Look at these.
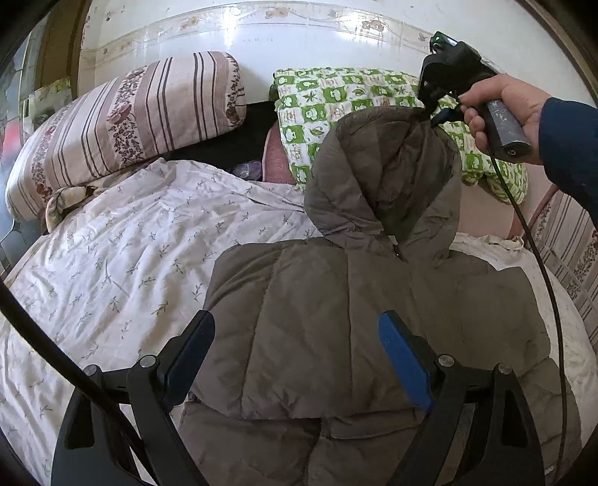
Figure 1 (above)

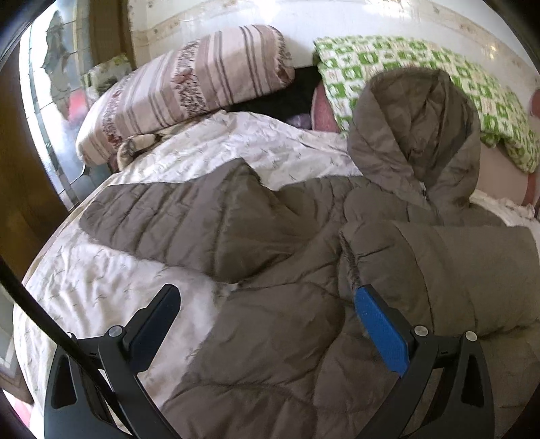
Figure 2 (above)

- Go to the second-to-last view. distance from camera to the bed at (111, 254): 27.6 cm
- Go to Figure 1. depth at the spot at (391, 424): 12.3 cm
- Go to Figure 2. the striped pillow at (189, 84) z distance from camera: 40.4 cm
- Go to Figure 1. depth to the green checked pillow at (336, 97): 36.3 cm
